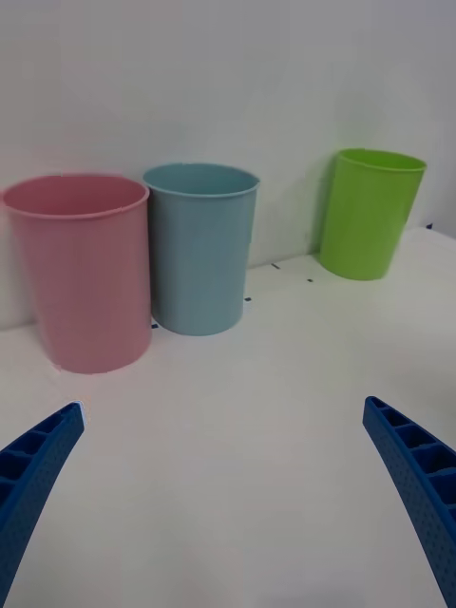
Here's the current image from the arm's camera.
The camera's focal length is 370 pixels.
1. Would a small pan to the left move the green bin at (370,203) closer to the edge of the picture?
yes
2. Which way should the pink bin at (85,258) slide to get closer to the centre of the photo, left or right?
right
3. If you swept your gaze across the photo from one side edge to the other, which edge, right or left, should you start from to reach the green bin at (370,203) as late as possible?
left
